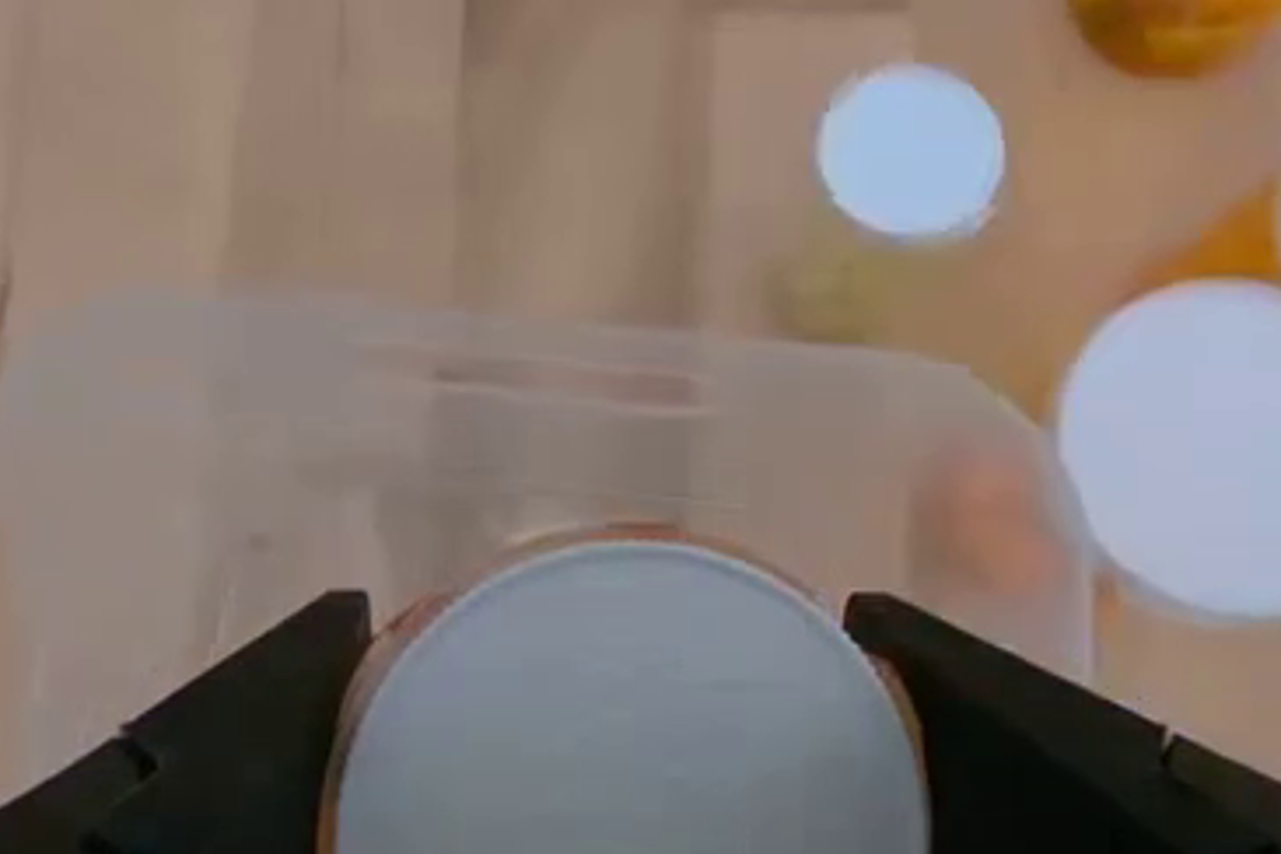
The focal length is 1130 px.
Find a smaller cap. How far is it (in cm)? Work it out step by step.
Pixel: (908, 131)
Endpoints: (817, 152), (1002, 152)
Apparent size = 1002 - 817 = 185 px
Real size ≈ 2.6 cm
Depth = focal length · real size / apparent size = 1130 · 2.6 / 185 = 15.9 cm
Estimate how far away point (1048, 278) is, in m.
0.22
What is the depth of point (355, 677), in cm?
9.1
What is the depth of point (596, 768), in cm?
8.5
